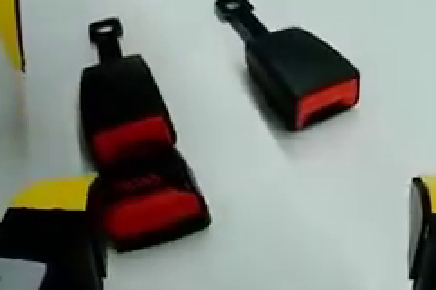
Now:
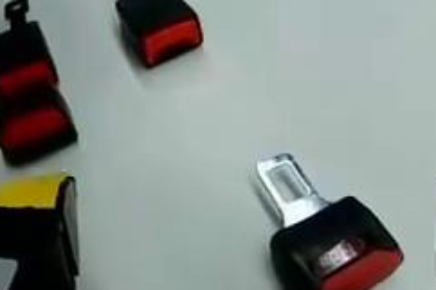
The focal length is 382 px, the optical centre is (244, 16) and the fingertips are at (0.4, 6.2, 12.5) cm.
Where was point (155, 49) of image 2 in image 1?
[308, 111]
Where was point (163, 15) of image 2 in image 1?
[318, 71]
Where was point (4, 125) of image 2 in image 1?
[108, 202]
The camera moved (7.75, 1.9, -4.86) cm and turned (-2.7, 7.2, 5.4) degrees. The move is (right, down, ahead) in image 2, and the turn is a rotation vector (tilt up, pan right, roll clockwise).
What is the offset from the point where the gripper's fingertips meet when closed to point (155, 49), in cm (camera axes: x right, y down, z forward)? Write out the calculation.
In image 1: (308, 111)
Lens distortion: small
Without the rotation = (308, 111) rotated by (2.7, -7.2, -5.4) degrees = (267, 87)
Shift in x = 267 - 155 = 112 px
Pixels from centre = 267 - 244 = 23 px
Depth = (focal length · move right - pixels from centre · move ahead) / shift = (382 · 7.75 - 23 · (-4.86)) / 112 = (2960.5 - (-111.78)) / 112 = 3072.28 / 112 = 27.4 cm
Right of the camera ≈ -6.5 cm
Down from the camera ≈ 2.5 cm
Offset = (right, down, depth) - fingertips = (-6.5, 2.5, 27.4) - (0.4, 6.2, 12.5) = (-6.9, -3.7, 14.9) cm
Between the fingers? no
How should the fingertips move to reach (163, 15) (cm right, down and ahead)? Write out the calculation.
In image 1: (318, 71)
Lens distortion: small
Without the rotation = (318, 71) rotated by (2.7, -7.2, -5.4) degrees = (273, 47)
Shift in x = 273 - 163 = 110 px
Pixels from centre = 273 - 244 = 29 px
Depth = (focal length · move right - pixels from centre · move ahead) / shift = (382 · 7.75 - 29 · (-4.86)) / 110 = (2960.5 - (-140.94)) / 110 = 3101.44 / 110 = 28.2 cm
Right of the camera = (x - centre x) · depth / focal length = (163 - 244) · 28.2 / 382 = -6.0 cm
Down from the camera = (y - centre y) · depth / focal length = (15 - 16) · 28.2 / 382 = -0.1 cm
Offset = (right, down, depth) - fingertips = (-6.0, -0.1, 28.2) - (0.4, 6.2, 12.5) = (-6.4, -6.3, 15.7) cm
Between the fingers? no
